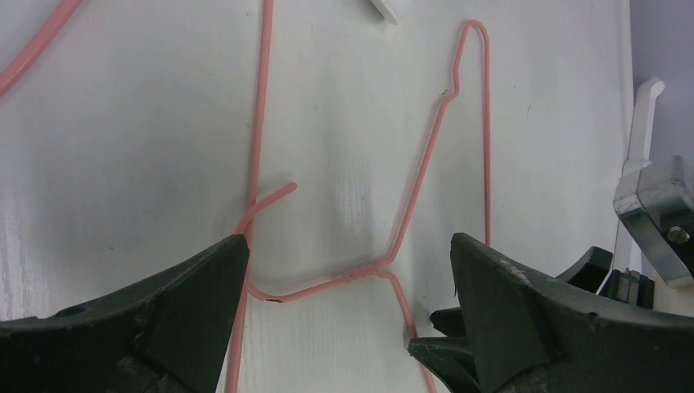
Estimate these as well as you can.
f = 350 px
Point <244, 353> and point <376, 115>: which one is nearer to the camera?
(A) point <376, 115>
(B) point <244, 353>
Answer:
B
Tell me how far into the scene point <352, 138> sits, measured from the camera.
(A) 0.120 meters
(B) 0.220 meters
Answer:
B
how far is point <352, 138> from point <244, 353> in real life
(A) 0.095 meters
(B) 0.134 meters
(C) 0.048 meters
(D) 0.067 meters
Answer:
B
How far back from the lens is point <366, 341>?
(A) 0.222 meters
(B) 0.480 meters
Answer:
A
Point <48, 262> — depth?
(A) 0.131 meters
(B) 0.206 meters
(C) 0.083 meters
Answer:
A
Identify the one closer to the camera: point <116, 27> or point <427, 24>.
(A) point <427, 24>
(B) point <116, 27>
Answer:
B
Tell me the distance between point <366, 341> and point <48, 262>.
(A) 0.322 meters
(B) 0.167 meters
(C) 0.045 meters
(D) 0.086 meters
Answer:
B
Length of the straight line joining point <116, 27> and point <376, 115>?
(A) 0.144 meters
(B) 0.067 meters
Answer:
A
